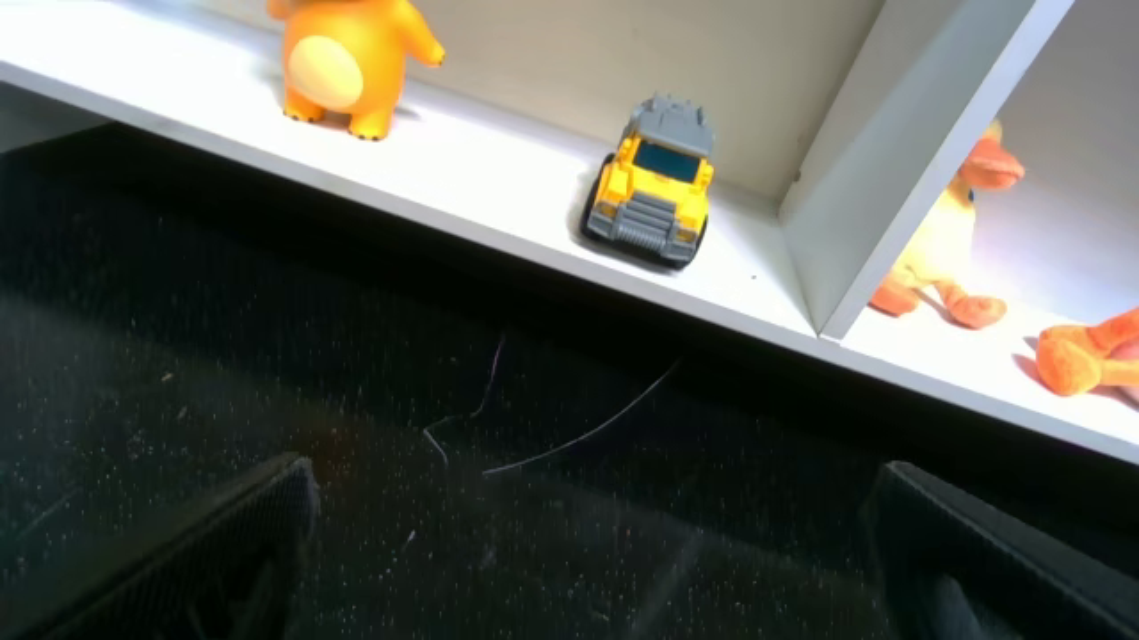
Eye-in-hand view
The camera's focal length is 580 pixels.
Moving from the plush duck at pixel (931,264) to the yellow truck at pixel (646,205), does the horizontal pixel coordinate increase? No.
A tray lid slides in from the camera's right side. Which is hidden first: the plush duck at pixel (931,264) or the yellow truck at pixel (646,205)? The plush duck.
